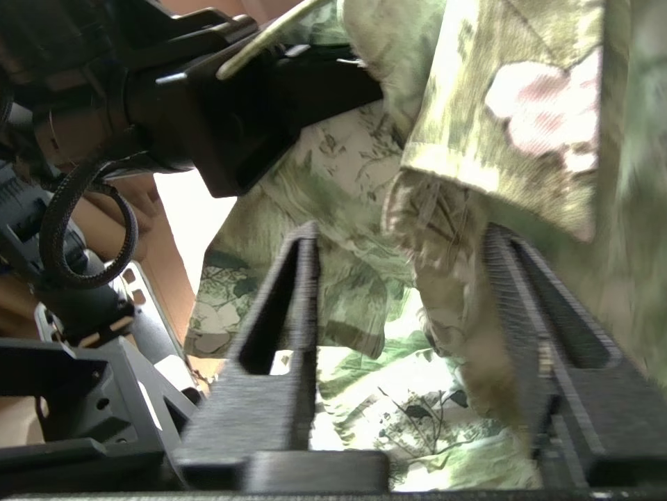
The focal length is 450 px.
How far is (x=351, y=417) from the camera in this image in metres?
0.481

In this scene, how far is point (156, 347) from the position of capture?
1.900ft

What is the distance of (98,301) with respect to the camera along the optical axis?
0.585 meters

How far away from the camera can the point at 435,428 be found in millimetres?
445

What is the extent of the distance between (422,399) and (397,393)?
1.09 inches

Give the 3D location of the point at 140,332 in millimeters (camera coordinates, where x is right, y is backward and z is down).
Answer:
(-246, -591, 104)

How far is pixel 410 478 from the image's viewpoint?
0.425 m

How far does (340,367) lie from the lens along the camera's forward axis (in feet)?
1.689

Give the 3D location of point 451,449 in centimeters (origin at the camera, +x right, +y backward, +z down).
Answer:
(11.6, -43.0, 19.5)

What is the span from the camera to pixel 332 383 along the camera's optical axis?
0.504 m

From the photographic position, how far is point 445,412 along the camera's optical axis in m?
0.448

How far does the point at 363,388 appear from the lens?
0.493 meters

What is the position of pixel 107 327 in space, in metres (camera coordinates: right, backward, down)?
(-0.290, -0.598, 0.099)

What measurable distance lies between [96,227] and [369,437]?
1261 mm
